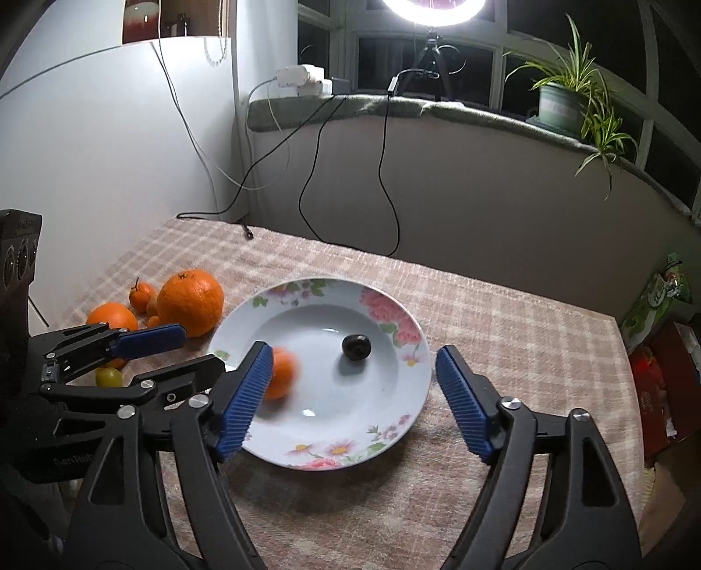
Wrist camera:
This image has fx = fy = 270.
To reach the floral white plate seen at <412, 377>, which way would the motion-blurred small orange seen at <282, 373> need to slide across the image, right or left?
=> right
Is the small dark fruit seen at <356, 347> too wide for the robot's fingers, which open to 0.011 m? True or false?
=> true
